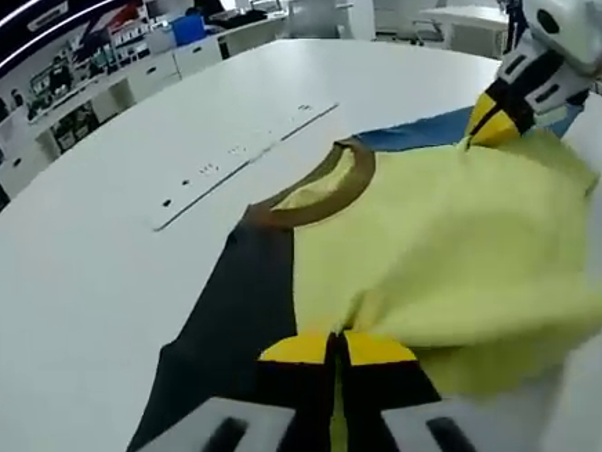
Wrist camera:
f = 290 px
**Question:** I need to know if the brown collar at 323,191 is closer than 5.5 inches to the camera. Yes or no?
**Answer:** No

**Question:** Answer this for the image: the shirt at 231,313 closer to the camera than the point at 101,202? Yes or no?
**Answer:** Yes

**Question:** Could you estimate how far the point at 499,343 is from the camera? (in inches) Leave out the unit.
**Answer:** 4

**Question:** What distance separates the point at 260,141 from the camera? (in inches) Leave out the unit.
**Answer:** 13

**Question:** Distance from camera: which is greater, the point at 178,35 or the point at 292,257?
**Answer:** point at 178,35

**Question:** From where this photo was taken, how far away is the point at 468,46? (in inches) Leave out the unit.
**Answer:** 64

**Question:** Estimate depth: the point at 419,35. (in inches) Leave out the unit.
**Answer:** 89

